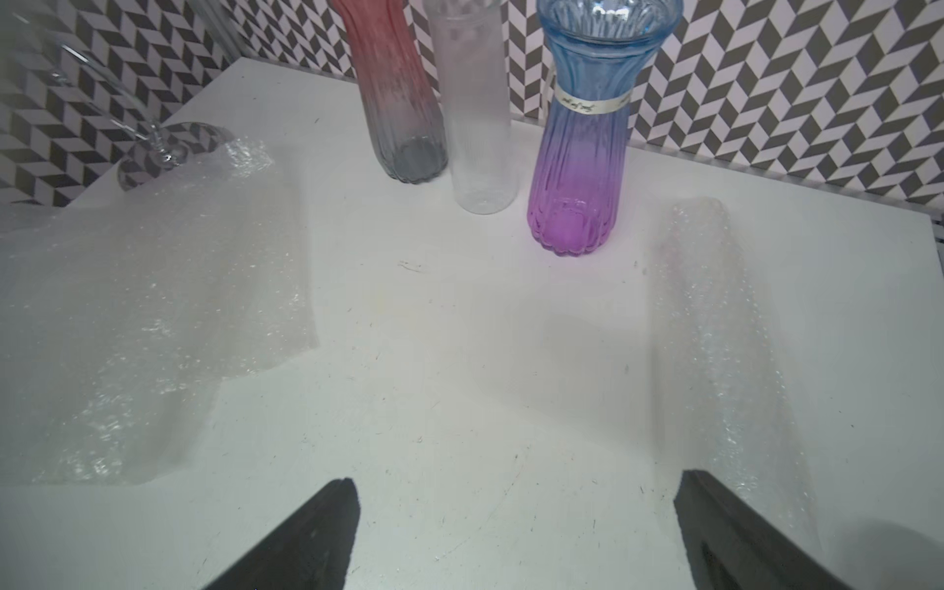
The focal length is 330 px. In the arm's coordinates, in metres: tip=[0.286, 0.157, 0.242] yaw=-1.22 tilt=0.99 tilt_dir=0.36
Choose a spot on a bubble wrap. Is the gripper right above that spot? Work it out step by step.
Bubble wrap: at (722, 406)
Going straight down, the gripper lands at: (491, 504)
Gap right in the picture ≈ 0.178 m
Gap up in the picture ≈ 0.063 m
Picture right, in the arm's axes = (cos(yaw), sin(yaw)) = (cos(-1.22), sin(-1.22)) = (0.344, -0.939)
Picture up, in the arm's axes = (-sin(yaw), cos(yaw)) = (0.939, 0.344)
Move = gap right · picture right + gap up · picture up = 0.178 · (0.344, -0.939) + 0.063 · (0.939, 0.344) = (0.120, -0.145) m
Goal = tip + move = (0.286, 0.157) + (0.120, -0.145) = (0.406, 0.012) m
Distance to move = √(0.120² + (-0.145)²) = 0.188 m
Lined up (within 0.02 m)? 0.188 ≥ 0.02, so no
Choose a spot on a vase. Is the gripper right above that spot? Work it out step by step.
Vase: at (401, 109)
Going straight down, the gripper lands at: (491, 504)
Gap right in the picture ≈ -0.105 m
Gap up in the picture ≈ 0.371 m
Picture right, in the arm's axes = (cos(yaw), sin(yaw)) = (cos(-1.22), sin(-1.22)) = (0.344, -0.939)
Picture up, in the arm's axes = (-sin(yaw), cos(yaw)) = (0.939, 0.344)
Move = gap right · picture right + gap up · picture up = -0.105 · (0.344, -0.939) + 0.371 · (0.939, 0.344) = (0.312, 0.226) m
Goal = tip + move = (0.286, 0.157) + (0.312, 0.226) = (0.598, 0.383) m
Distance to move = √(0.312² + 0.226²) = 0.385 m
Lined up (within 0.02 m)? 0.385 ≥ 0.02, so no
